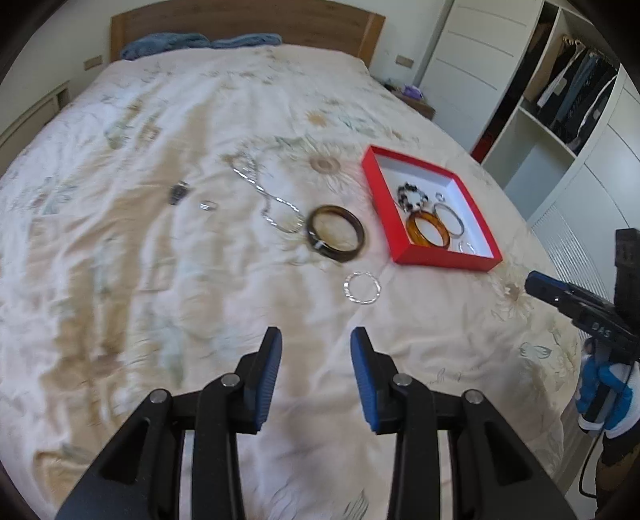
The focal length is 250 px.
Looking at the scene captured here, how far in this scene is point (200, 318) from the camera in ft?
0.665

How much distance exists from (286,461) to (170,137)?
0.448m

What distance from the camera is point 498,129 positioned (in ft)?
3.490

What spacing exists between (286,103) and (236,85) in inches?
8.86

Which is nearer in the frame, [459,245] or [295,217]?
[295,217]

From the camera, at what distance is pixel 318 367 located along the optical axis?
8.08 inches

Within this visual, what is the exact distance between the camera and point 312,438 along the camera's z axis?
0.158 m

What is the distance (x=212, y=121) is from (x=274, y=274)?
369 mm

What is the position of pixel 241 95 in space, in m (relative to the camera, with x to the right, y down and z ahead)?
(-0.197, -0.452, 0.498)

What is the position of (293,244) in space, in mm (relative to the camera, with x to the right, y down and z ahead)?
(-26, -28, 271)

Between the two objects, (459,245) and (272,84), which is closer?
(459,245)

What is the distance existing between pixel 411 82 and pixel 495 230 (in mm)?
1958

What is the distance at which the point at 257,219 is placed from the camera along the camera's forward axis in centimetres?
28.3

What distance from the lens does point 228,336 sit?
0.201m

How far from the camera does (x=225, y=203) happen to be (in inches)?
11.28

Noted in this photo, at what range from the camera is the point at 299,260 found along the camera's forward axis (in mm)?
263

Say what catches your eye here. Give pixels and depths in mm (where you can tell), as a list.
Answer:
- twisted silver hoop [362,287]
- silver chain [264,193]
- small ring [208,205]
- dark charm [178,192]: 278 mm
- floral cover [160,260]: 226 mm
- red box [379,191]: 316 mm

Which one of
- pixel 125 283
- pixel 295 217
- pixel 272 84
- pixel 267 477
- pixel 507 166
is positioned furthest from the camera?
pixel 507 166
